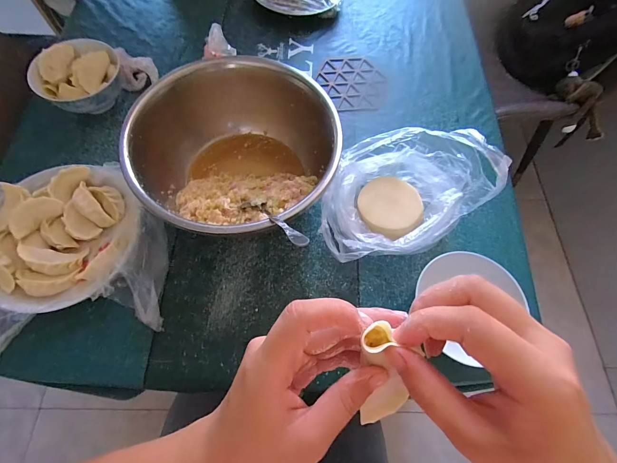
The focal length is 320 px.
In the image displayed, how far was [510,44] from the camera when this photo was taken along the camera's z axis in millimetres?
1000

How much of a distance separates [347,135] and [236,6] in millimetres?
379

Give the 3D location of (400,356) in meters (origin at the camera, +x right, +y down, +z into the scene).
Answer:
(0.047, 0.064, 0.160)

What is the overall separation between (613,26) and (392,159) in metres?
0.88

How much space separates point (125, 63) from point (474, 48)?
630 millimetres

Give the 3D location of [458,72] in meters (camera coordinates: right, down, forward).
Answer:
(0.278, -0.295, 0.582)

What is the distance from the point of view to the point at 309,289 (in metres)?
0.41

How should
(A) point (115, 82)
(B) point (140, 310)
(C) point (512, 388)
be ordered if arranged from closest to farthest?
(C) point (512, 388) < (B) point (140, 310) < (A) point (115, 82)

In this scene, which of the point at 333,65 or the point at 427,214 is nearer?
the point at 427,214

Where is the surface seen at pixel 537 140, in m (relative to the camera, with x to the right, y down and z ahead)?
(0.829, -0.330, 1.142)

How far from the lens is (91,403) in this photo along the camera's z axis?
3.359 ft

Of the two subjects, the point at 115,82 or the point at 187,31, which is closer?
the point at 115,82

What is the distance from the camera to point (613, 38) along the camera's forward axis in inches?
32.27

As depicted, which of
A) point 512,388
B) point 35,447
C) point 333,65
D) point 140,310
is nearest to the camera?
point 512,388

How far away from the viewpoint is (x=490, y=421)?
0.14 meters

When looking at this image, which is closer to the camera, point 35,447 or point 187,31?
point 187,31

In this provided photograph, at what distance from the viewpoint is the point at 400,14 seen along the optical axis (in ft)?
2.11

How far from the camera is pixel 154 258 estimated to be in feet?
1.25

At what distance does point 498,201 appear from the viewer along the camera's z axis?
1.554ft

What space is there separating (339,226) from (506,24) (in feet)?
3.44

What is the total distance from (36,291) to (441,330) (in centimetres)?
44.1

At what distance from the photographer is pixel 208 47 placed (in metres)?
0.54

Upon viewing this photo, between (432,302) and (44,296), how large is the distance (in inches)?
17.15
